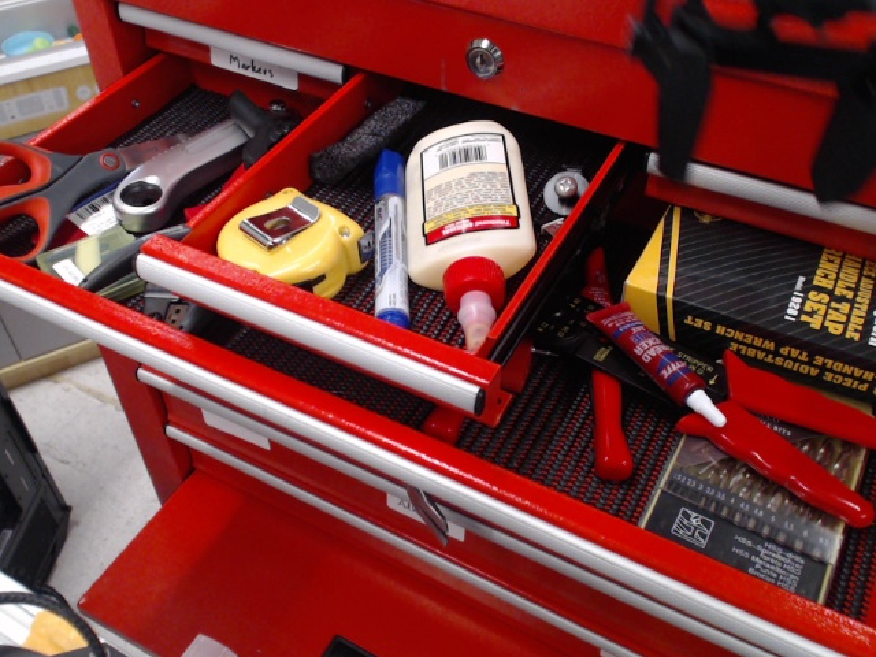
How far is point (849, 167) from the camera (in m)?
0.263
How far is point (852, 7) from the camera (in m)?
0.232
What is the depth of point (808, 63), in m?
0.252
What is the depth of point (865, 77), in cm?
25.1
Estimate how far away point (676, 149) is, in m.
0.273
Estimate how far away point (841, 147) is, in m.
0.269
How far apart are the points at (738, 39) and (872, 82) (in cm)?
4.2
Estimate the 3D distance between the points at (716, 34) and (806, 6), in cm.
3.0
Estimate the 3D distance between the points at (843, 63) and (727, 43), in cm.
3.4
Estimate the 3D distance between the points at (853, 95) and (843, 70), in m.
0.009
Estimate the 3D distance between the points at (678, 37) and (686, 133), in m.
0.032
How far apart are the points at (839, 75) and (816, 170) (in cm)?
4.6
